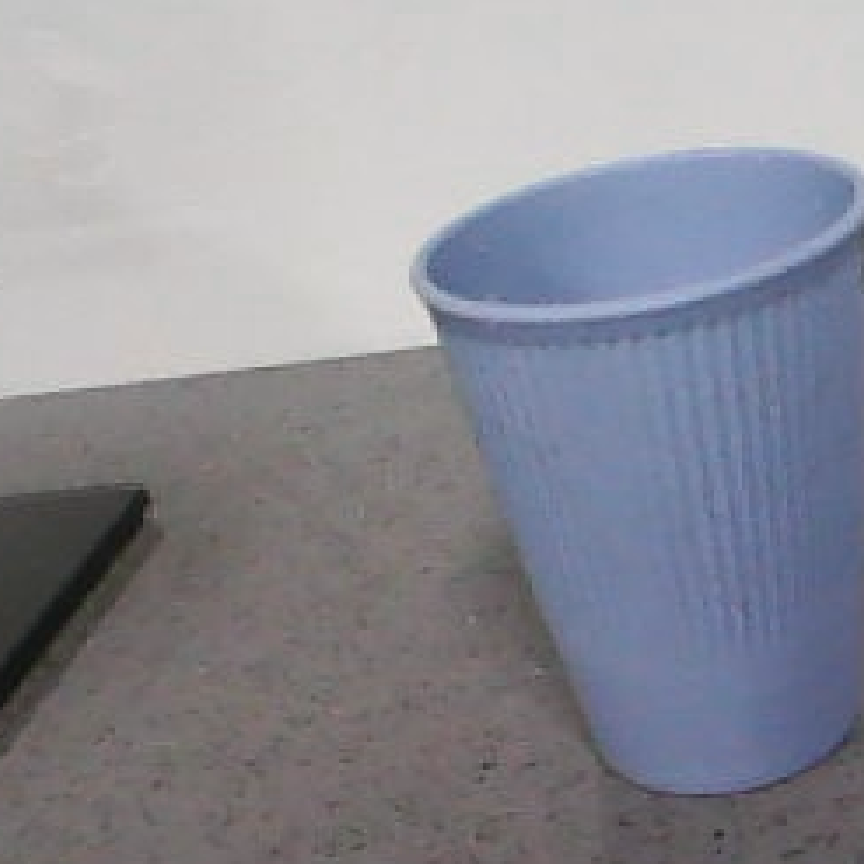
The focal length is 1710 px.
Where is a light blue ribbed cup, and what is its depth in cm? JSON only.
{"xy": [655, 320], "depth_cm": 26.6}
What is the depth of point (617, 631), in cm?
31.0
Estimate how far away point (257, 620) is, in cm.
43.2
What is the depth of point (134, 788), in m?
0.373
